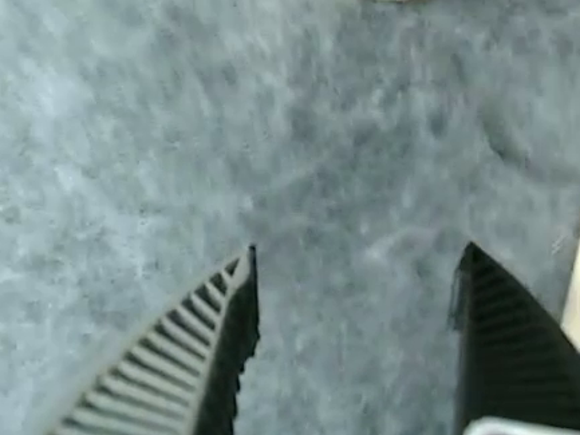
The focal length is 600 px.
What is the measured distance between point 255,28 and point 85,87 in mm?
43

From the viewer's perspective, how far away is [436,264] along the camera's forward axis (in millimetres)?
142

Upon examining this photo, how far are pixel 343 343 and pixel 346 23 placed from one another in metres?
0.076

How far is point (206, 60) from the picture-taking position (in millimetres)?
144

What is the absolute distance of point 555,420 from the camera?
81 millimetres

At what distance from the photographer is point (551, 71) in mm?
139

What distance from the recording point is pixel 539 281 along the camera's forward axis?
0.141 meters

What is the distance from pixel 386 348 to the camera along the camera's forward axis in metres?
0.144

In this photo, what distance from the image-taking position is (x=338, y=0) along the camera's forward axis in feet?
0.463

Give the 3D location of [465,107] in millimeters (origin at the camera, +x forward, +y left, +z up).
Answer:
(141, -42, 26)

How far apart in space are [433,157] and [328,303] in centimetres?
4.3

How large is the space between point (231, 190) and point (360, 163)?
0.032 meters

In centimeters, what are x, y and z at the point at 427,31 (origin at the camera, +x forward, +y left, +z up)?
(14.0, -3.3, 4.4)

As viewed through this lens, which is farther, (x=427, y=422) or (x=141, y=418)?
(x=427, y=422)

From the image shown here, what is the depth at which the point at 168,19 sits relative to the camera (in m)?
0.144

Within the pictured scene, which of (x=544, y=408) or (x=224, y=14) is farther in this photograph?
(x=224, y=14)

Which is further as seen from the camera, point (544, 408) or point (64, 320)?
point (64, 320)

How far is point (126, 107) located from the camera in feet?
0.478

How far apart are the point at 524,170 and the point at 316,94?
5.3 centimetres

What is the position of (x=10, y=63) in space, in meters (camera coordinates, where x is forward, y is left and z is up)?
(0.147, 0.066, 0.037)
